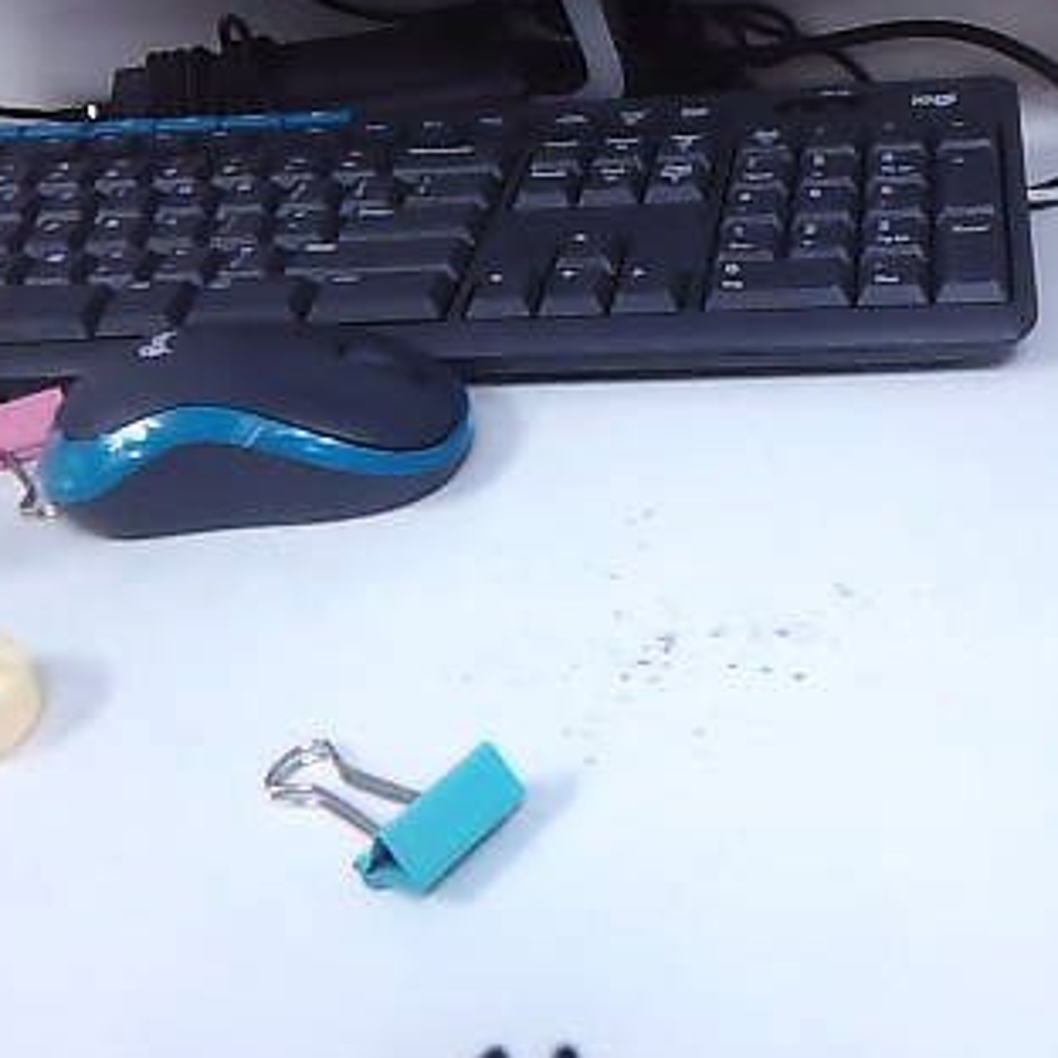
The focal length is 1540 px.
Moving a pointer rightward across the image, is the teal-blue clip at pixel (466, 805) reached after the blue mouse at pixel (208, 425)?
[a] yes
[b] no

a

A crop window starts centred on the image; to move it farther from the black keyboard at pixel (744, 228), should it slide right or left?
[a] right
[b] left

b

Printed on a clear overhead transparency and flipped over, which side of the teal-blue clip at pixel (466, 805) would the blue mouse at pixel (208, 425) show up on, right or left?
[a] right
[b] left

a

